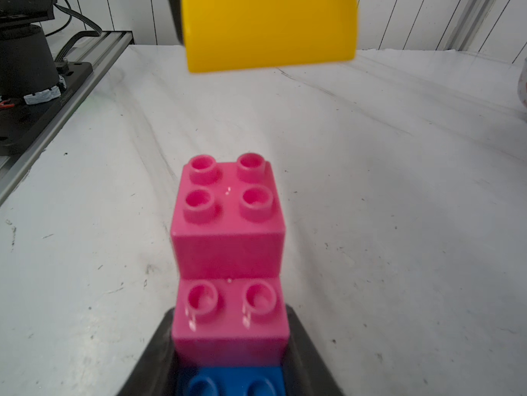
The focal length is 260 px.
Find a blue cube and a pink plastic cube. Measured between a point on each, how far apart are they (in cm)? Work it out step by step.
Blue cube: at (207, 385), depth ≈ 8.0 cm
Pink plastic cube: at (229, 318), depth ≈ 7.9 cm
Gap across the image ≈ 2.1 cm
Depth gap = 8.0 - 7.9 = 0.1 cm
Total distance = sqrt(gap across the image^2 + depth gap^2) = sqrt(2.1^2 + 0.1^2) = 2.1 cm
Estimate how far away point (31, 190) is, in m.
0.188
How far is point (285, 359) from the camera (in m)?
0.072
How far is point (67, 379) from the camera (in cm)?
10.8
